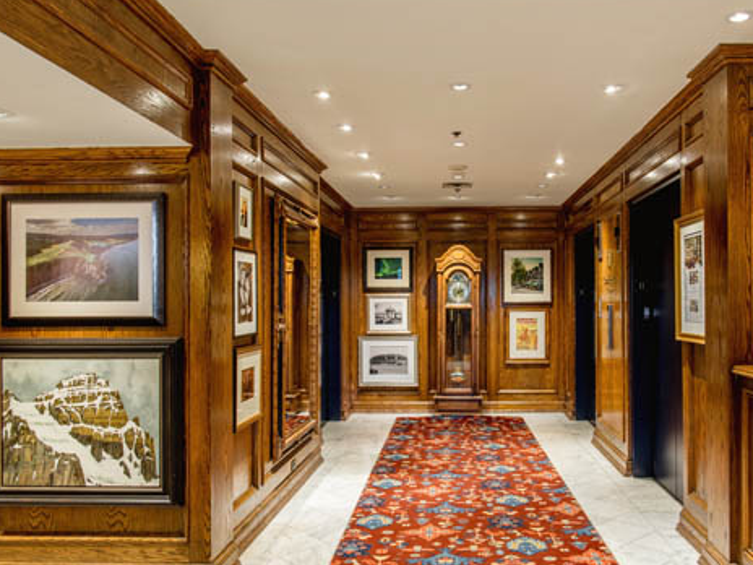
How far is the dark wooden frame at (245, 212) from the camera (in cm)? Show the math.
Edges: (244, 184), (244, 241)
Real span: about 34.4 cm
Apparent span = 241 - 184 = 57 px
Focal length: about 570 px
Distance = focal length * real span / apparent span = 570 * 34.4 / 57 = 344.0 cm
